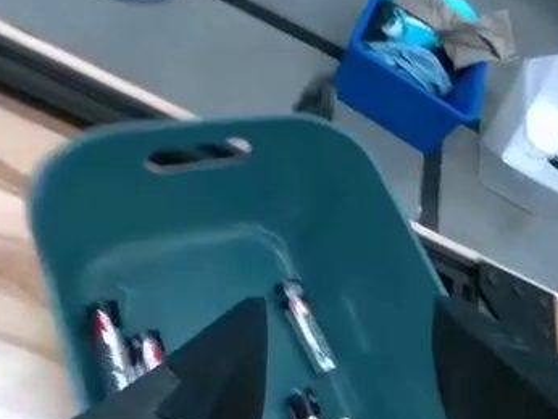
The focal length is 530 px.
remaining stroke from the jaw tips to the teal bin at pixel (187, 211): 13.7 centimetres
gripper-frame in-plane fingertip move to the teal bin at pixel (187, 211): 6.2 centimetres to the left and 2.1 centimetres down
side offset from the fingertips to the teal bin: 6.2 centimetres to the left
